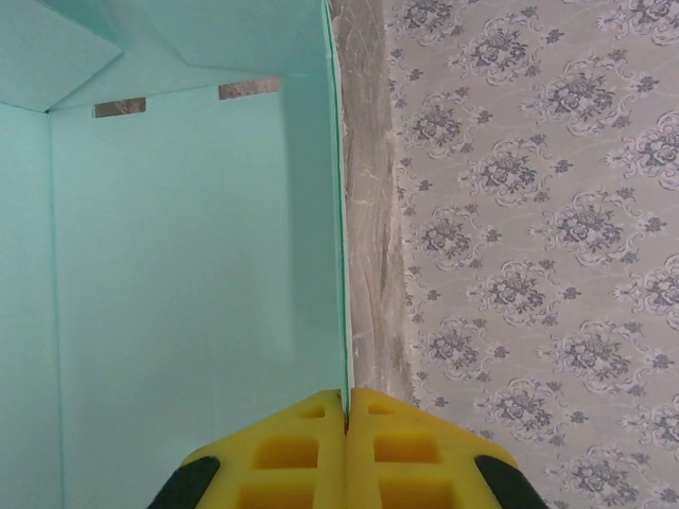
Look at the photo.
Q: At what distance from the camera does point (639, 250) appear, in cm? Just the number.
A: 34.6
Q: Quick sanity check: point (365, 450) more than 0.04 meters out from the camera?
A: Yes
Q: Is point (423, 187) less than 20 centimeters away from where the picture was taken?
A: No
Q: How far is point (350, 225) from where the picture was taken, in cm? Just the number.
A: 32.0
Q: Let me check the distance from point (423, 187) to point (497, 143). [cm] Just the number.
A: 8.2
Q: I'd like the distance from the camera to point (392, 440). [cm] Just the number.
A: 7.2
